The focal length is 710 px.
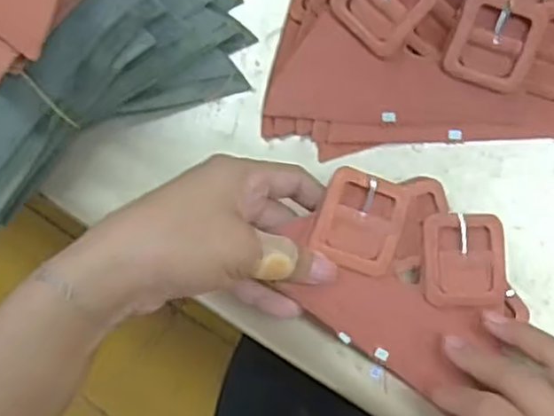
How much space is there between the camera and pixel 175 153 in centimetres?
44.1

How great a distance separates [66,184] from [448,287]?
23.3cm

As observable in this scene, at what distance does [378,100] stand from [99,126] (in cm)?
16.8

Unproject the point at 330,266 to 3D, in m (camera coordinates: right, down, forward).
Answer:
(0.029, 0.031, 0.376)

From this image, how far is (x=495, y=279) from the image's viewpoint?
38.5 cm

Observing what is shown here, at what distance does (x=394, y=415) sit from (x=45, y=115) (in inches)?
10.22

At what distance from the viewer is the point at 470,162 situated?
411 millimetres

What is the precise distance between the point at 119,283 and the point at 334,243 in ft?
0.36

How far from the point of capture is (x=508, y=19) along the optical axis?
0.36m

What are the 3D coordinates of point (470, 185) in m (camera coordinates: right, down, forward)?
(0.115, -0.013, 0.409)

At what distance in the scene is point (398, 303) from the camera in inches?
15.29

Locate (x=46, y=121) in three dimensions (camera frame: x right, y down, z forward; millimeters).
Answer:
(-125, -49, 424)

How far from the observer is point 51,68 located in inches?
16.67

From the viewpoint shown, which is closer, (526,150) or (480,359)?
(480,359)

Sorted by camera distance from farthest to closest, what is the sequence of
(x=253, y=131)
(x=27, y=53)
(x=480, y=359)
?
(x=253, y=131), (x=27, y=53), (x=480, y=359)

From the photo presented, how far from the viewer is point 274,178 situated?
1.210 feet

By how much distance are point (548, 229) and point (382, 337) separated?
117 mm

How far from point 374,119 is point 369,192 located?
0.183 feet

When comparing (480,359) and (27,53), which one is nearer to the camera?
(480,359)

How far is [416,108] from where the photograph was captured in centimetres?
40.7

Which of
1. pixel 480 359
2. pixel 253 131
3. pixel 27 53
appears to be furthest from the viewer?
pixel 253 131

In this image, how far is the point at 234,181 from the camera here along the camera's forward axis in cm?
35.8
